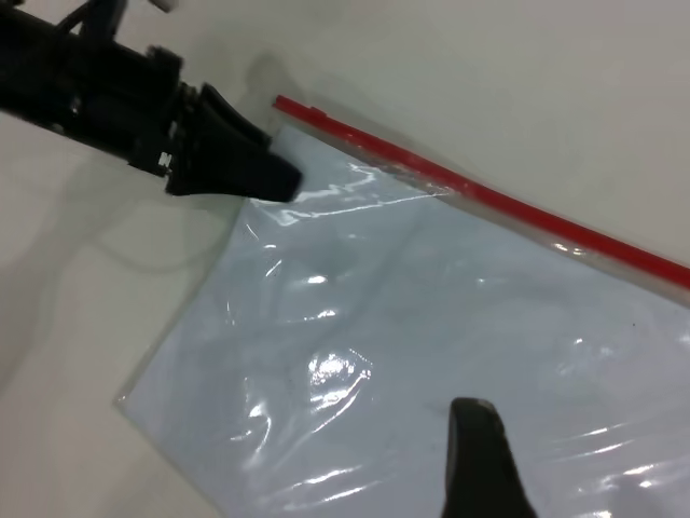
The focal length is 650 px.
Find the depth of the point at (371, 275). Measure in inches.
15 inches
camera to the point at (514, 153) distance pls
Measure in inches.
14 inches
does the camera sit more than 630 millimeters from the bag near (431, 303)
no
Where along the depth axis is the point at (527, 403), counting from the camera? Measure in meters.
0.31 meters
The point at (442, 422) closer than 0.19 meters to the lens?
no
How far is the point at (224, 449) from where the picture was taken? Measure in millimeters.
374 millimeters
